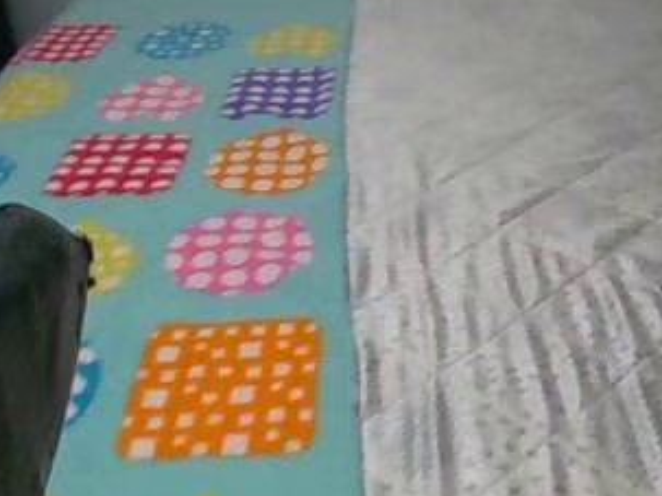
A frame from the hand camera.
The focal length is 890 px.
Distance of pixel (309, 392) from the lens? Answer in a sentence. -> Its depth is about 59.3 cm.
Distance of pixel (306, 33) from the lens? Answer in a sentence. -> Its depth is about 111.8 cm.
Distance of pixel (599, 477) from the lens? Answer in a sentence. -> Its depth is about 52.7 cm.
Distance of pixel (73, 256) from the lens? Answer in a sentence. -> Its depth is about 9.5 cm.
Distance of pixel (621, 379) from the lens? Answer in a sentence. -> Its depth is about 59.4 cm.
Distance of pixel (352, 53) from the lens? Answer in a sentence. -> Its depth is about 107.8 cm.
